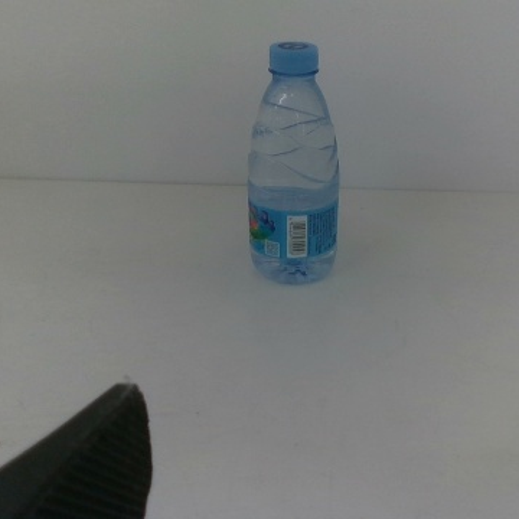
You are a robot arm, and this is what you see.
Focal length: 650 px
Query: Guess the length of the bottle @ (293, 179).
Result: 17 cm
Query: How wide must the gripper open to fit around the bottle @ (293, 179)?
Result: 6 cm
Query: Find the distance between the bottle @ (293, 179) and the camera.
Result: 44 cm
